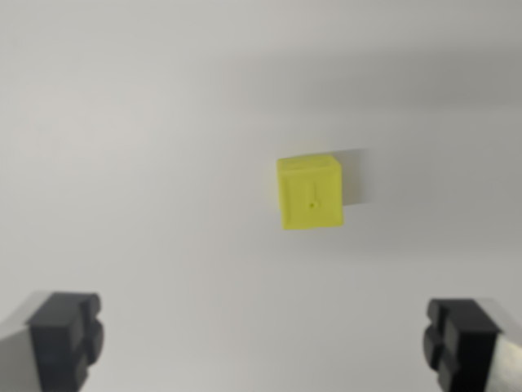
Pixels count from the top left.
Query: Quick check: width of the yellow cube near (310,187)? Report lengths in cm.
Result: To grasp the yellow cube near (310,187), the gripper must open about 5.5 cm.
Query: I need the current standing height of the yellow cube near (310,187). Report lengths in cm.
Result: The yellow cube near (310,187) stands 4.9 cm high.
